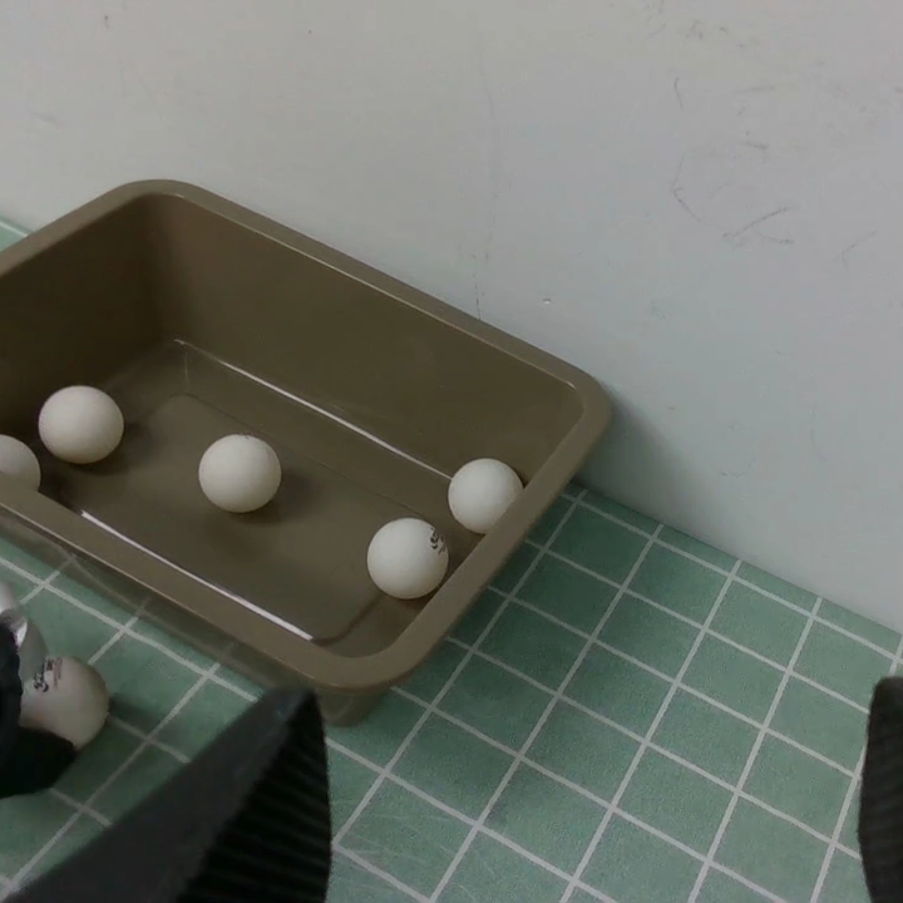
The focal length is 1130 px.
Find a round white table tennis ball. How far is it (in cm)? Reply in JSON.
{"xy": [405, 559], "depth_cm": 55.0}
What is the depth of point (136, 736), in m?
0.496
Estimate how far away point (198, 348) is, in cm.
67.5
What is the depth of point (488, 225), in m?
0.572
